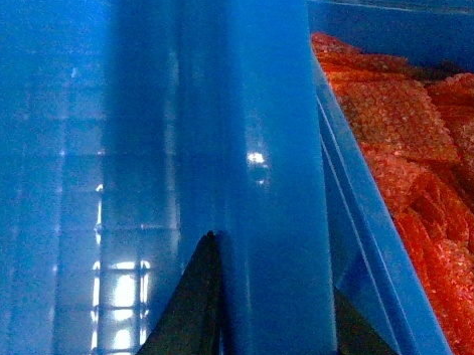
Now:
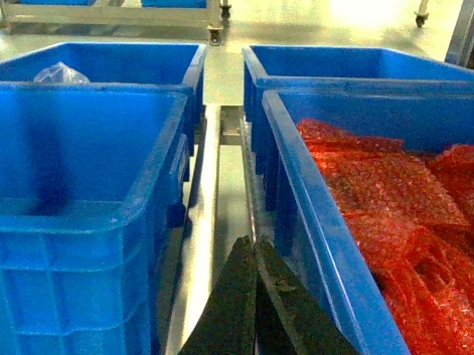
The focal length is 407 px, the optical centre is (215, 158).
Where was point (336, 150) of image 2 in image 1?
[343, 69]
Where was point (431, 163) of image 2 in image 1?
[432, 88]
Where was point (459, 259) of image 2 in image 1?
[451, 201]
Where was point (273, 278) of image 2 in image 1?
on the gripper
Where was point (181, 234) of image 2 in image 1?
hidden
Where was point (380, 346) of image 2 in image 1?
[420, 333]
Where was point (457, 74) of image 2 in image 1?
out of view
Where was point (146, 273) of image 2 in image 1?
hidden
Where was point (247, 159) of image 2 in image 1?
hidden
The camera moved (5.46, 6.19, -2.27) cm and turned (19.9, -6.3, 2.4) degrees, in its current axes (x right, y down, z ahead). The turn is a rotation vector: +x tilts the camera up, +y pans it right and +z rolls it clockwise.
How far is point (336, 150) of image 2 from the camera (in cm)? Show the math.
In image 1: (343, 69)
Lens distortion: small
Corrected for the turn = (343, 69) rotated by (-19.9, 6.3, -2.4) degrees = (391, 205)
Parallax in x = 391 - 336 = 55 px
Pixels from centre = 391 - 215 = 176 px
Depth = (focal length × move right - pixels from centre × move ahead) / parallax = (407 × 5.46 - 176 × (-2.27)) / 55 = (2222.22 - (-399.52)) / 55 = 2621.74 / 55 = 47.7 cm
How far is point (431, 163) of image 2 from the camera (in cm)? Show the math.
In image 1: (432, 88)
Lens distortion: small
Corrected for the turn = (432, 88) rotated by (-19.9, 6.3, -2.4) degrees = (492, 220)
Parallax in x = 492 - 431 = 61 px
Pixels from centre = 492 - 215 = 277 px
Depth = (focal length × move right - pixels from centre × move ahead) / parallax = (407 × 5.46 - 277 × (-2.27)) / 61 = (2222.22 - (-628.79)) / 61 = 2851.01 / 61 = 46.7 cm
